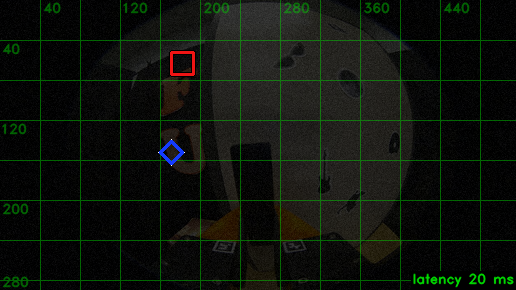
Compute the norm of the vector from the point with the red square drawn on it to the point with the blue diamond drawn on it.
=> 80.8cm
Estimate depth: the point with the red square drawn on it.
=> 73.9cm
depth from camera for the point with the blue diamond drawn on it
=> 80.3cm
